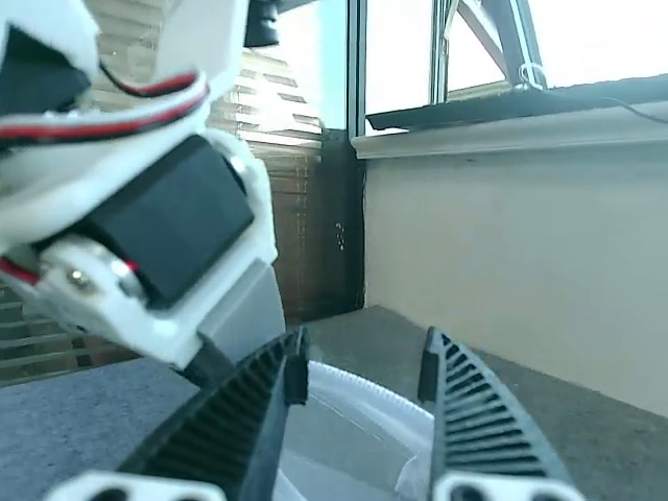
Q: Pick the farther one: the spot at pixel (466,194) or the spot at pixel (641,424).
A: The spot at pixel (466,194).
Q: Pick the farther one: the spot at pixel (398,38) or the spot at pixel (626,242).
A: The spot at pixel (398,38).
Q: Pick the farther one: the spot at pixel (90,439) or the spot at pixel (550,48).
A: The spot at pixel (550,48).
